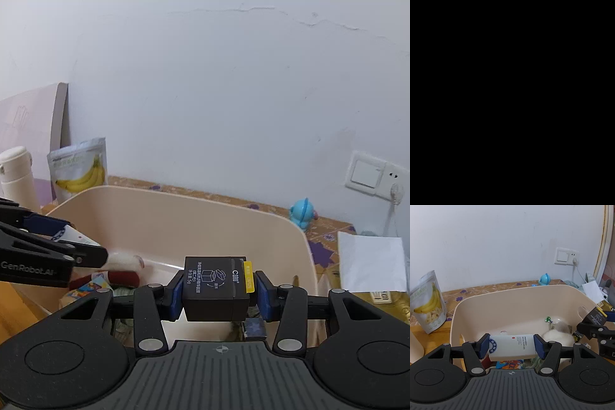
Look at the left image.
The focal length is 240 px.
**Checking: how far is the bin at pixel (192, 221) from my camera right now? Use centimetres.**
~30.5 centimetres.

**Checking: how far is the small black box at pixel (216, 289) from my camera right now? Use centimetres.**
~11.8 centimetres.

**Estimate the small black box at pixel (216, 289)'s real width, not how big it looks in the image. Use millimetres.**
~33 millimetres.

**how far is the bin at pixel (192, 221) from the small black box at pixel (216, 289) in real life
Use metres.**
~0.193 metres.

